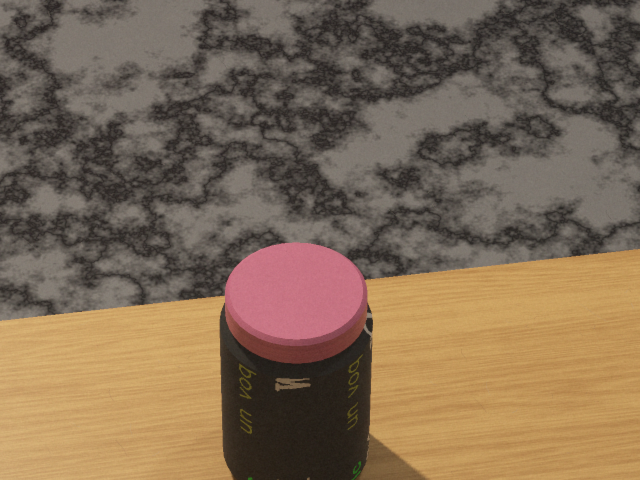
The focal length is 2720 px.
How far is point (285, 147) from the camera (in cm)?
228.6
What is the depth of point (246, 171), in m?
2.27
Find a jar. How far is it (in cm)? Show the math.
Location: (296, 365)
Edge pixels: (220, 361), (371, 361)
Size in the image = 371 - 220 = 151 px
Actual size ≈ 6.6 cm
Depth = focal length * actual size / size in the image = 2720 * 6.6 / 151 = 118.9 cm
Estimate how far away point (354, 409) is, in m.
1.20
